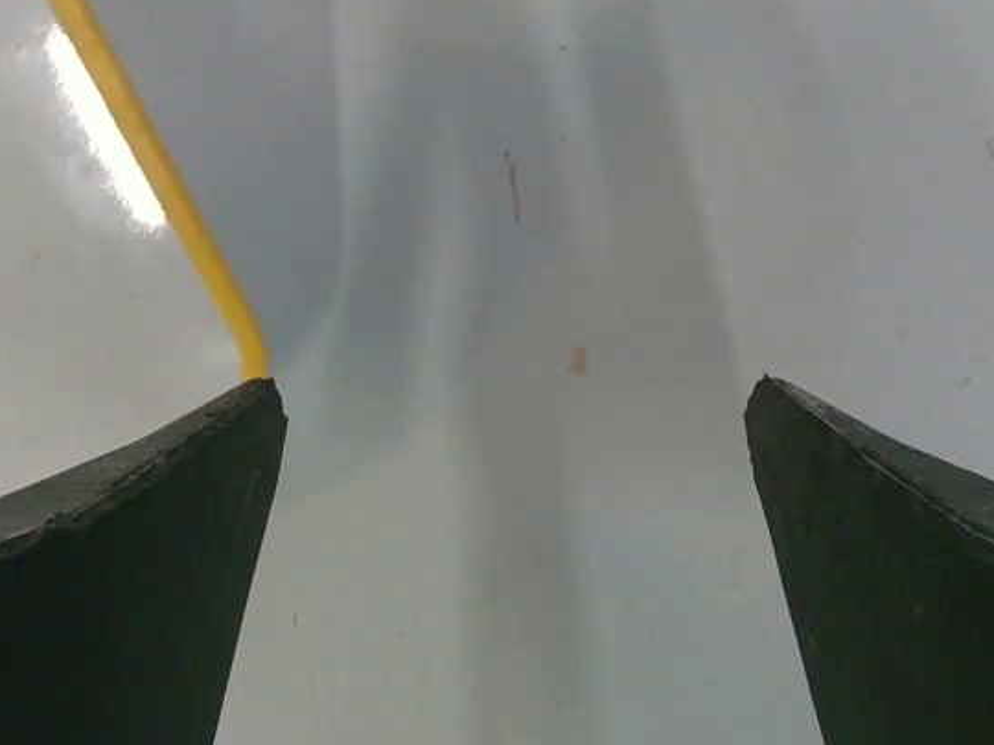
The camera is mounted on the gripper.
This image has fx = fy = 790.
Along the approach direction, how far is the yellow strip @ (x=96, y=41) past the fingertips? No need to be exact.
6 centimetres
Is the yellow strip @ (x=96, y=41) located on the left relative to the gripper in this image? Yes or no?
yes
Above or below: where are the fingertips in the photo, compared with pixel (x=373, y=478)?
above
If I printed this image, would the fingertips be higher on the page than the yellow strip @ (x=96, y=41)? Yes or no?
no
